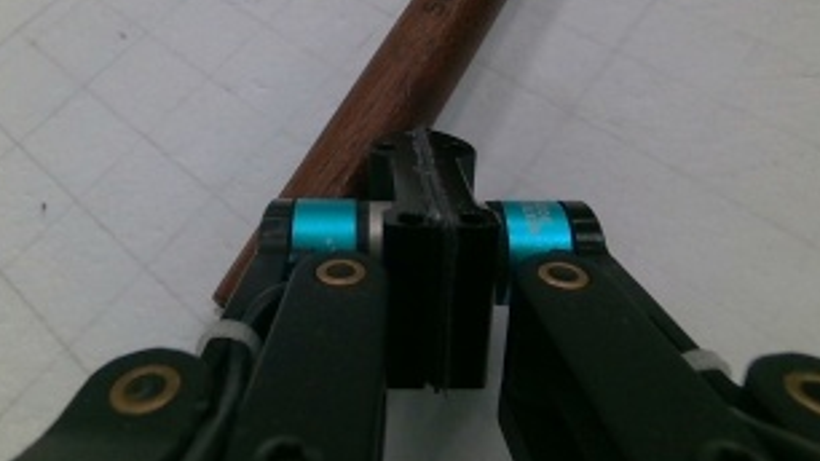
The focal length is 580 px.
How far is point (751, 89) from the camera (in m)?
0.122
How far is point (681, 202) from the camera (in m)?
0.111
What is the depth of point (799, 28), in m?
0.128
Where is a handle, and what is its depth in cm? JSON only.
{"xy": [403, 87], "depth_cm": 10.1}
